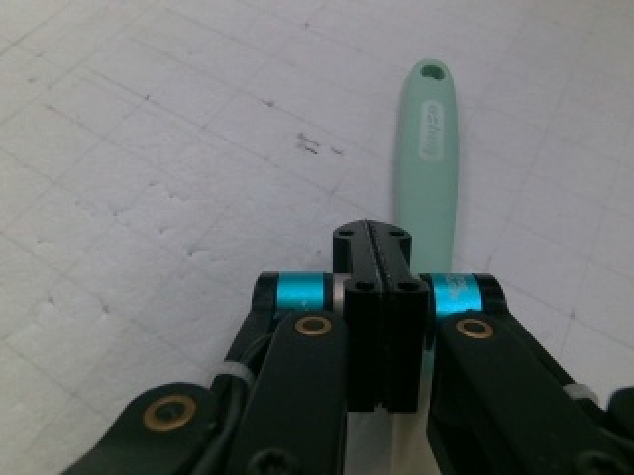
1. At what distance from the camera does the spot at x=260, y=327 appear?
7.8 cm
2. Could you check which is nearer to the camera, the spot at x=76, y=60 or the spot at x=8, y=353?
the spot at x=8, y=353
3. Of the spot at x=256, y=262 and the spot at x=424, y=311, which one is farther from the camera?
the spot at x=256, y=262
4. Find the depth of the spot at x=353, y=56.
15.4 cm
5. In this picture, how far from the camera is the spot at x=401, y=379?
7.7 cm
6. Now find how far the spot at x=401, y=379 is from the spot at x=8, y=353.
9.2 cm
